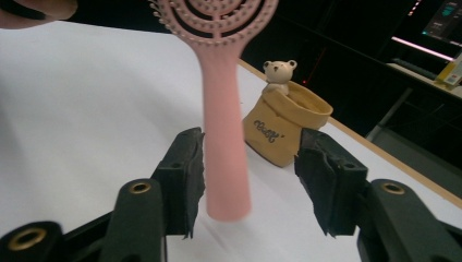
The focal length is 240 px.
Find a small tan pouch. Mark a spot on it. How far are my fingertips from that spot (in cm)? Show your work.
Where the fingertips would meet: pixel (249, 144), depth: about 11.2 cm
Small tan pouch: pixel (283, 134), depth: about 25.1 cm
Ahead = object depth - fingertip depth = 25.1 - 11.2 = 13.9 cm
Right of the fingertips: about 4.7 cm
Down from the fingertips: about -0.2 cm
Distance = sqrt(ahead^2 + right^2 + down^2) = sqrt(13.9^2 + 4.7^2 + (-0.2)^2) = 14.7 cm
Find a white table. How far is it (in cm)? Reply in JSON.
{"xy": [82, 108], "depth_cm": 24.1}
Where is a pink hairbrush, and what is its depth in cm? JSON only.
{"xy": [225, 137], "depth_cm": 14.8}
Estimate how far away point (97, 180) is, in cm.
18.0
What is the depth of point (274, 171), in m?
0.263
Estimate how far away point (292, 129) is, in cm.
24.7
